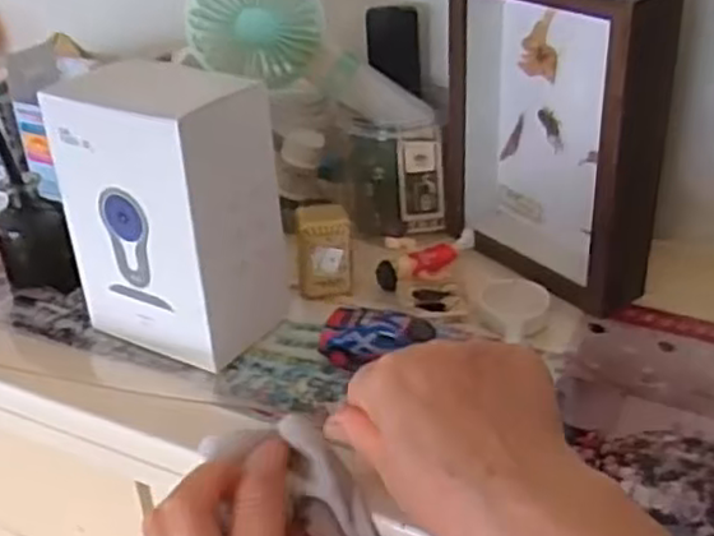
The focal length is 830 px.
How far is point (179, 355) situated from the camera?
48.3cm

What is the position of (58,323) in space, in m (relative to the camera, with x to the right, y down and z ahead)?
(-0.187, 0.035, 0.532)

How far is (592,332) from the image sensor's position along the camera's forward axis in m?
0.493

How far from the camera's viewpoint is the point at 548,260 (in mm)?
582

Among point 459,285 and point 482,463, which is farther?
point 459,285

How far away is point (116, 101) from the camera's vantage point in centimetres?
45.2

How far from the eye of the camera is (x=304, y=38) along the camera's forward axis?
1.798 ft

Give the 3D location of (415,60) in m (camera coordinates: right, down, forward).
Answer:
(0.042, -0.149, 0.594)

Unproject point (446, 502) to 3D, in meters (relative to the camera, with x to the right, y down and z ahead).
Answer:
(0.033, 0.085, 0.303)

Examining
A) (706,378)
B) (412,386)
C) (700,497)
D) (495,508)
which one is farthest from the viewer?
(706,378)

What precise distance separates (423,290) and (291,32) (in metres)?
0.191

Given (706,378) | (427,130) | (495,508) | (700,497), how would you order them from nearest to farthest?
(495,508) → (700,497) → (706,378) → (427,130)

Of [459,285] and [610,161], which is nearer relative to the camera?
[610,161]

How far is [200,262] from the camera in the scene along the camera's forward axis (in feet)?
1.445

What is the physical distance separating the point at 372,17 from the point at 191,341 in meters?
0.266

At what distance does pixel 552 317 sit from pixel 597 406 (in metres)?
0.087

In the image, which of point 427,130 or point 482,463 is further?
point 427,130

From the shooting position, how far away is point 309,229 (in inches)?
20.21

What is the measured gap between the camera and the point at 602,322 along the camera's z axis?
49.9cm

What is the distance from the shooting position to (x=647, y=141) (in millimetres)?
462

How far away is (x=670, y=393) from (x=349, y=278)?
0.208 m

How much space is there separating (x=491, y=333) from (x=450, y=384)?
16.5cm

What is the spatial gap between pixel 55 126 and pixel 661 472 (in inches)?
14.02
